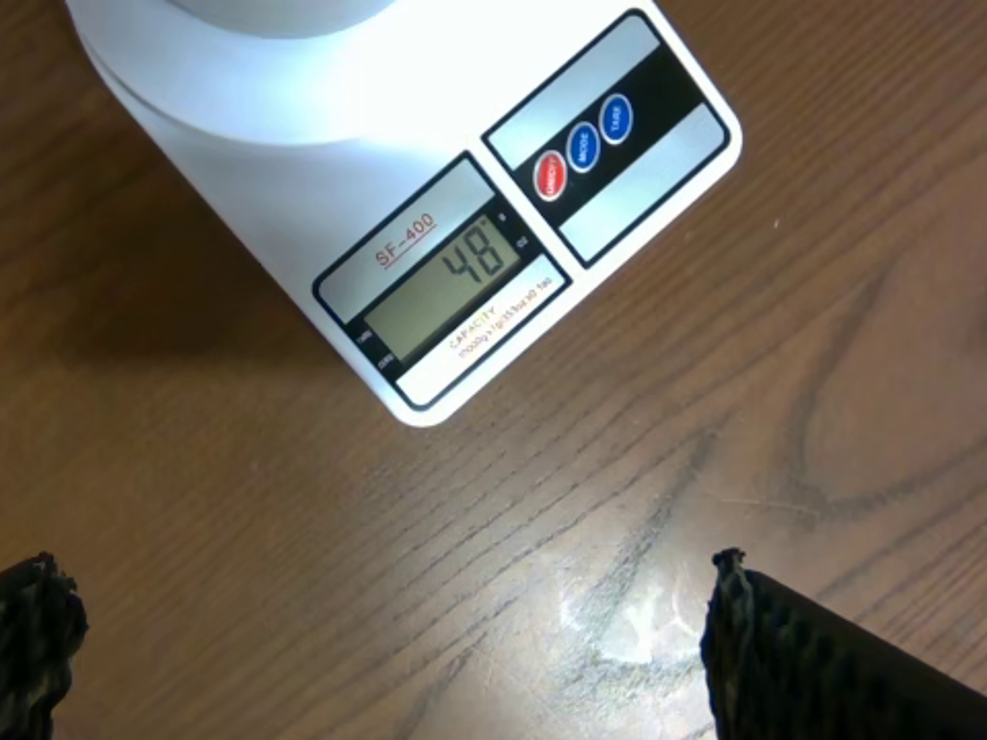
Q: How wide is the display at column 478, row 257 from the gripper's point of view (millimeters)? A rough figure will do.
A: 19 millimetres.
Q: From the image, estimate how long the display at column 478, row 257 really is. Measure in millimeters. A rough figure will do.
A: 51 millimetres.
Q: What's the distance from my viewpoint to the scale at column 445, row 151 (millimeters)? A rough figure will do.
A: 213 millimetres.
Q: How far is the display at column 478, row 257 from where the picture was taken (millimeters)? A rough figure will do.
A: 217 millimetres.
